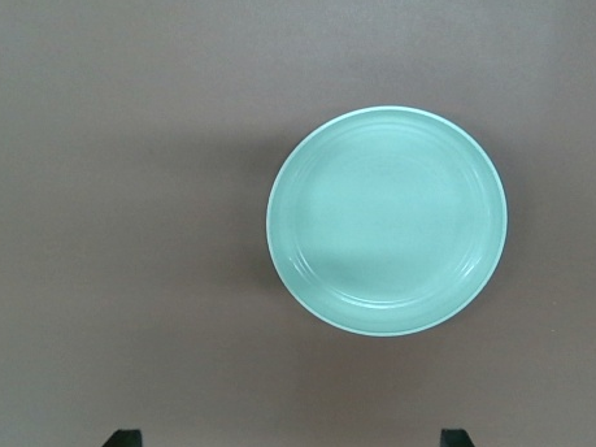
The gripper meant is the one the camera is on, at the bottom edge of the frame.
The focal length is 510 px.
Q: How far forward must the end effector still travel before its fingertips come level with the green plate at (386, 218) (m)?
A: 0.277m
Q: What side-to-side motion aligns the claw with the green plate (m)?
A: Right 0.063m
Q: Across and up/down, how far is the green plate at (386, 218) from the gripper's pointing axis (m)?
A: Right 0.063m, up 0.065m
